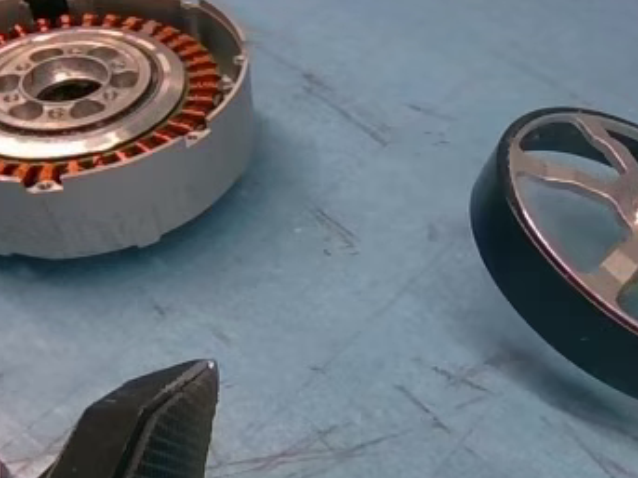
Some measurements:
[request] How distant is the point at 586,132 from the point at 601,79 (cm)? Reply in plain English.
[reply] The distance from the point at 601,79 to the point at 586,132 is 10 cm.
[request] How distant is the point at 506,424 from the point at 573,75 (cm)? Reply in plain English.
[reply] The distance from the point at 573,75 to the point at 506,424 is 16 cm.
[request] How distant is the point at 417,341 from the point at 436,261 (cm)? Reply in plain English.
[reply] The distance from the point at 436,261 to the point at 417,341 is 3 cm.
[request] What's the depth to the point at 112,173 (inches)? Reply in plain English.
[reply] The point at 112,173 sits 7 in from the camera.
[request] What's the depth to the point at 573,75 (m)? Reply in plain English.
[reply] The camera sees the point at 573,75 at a depth of 0.28 m.
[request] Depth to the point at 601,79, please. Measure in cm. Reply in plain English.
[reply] In camera coordinates, the point at 601,79 has a depth of 28 cm.
